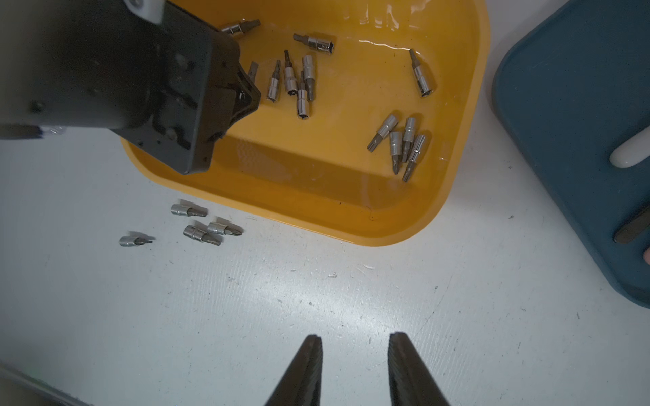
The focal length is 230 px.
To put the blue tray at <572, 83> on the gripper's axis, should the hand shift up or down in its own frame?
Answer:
up
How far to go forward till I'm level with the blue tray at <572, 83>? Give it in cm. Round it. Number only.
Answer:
14
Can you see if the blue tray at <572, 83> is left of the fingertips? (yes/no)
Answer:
No
